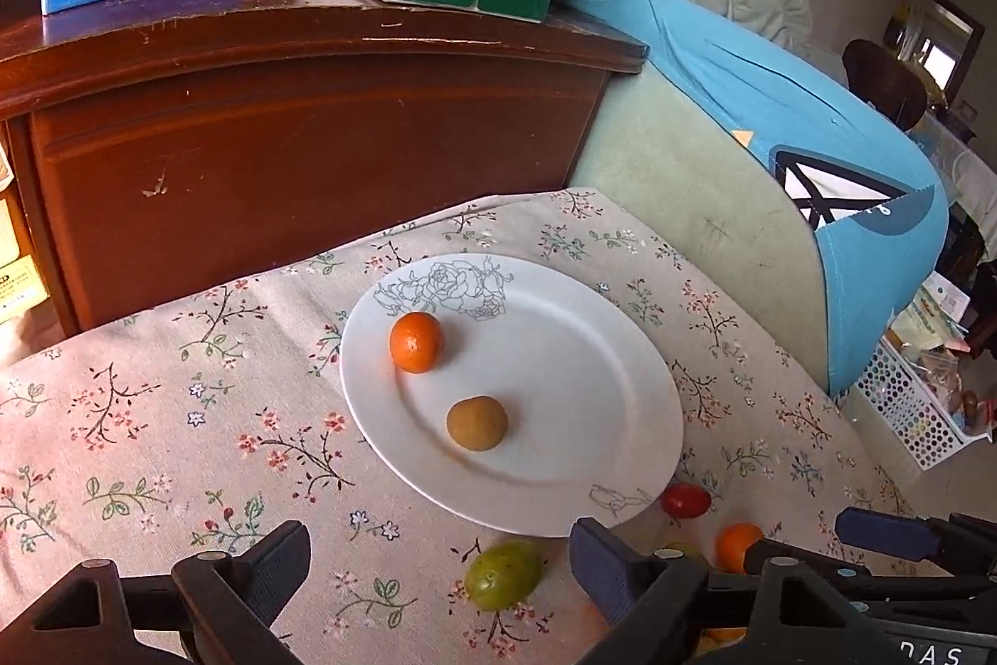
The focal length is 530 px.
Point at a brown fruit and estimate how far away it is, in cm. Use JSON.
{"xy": [477, 421], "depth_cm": 25.6}
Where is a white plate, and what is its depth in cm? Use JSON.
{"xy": [588, 395], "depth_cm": 31.0}
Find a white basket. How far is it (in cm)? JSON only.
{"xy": [893, 389], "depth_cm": 91.4}
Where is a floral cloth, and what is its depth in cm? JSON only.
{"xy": [173, 431], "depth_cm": 24.1}
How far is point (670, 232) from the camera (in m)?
0.43
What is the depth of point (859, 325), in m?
0.32
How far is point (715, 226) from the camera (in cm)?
39.7
